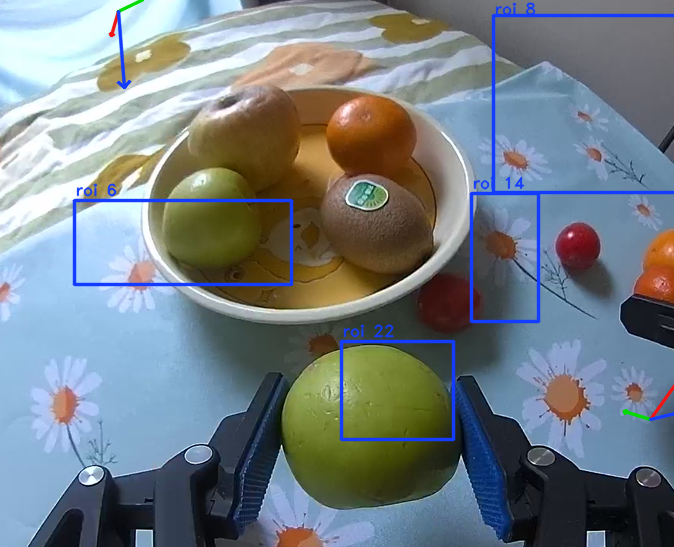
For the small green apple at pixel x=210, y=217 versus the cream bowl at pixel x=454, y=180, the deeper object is the cream bowl.
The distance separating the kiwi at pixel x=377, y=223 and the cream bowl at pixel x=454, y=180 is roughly 7.1 centimetres.
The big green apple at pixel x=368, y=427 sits 8.5 centimetres from the camera.
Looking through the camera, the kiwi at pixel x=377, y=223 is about 18.4 centimetres away.
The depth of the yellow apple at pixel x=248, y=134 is 19.7 centimetres.
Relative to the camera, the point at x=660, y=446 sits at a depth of 14.3 centimetres.
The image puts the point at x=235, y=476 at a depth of 7.2 centimetres.
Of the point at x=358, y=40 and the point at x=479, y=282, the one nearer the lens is the point at x=479, y=282.
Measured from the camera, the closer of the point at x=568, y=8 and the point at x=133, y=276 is the point at x=133, y=276.
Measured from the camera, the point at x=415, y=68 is 68.8 centimetres away.
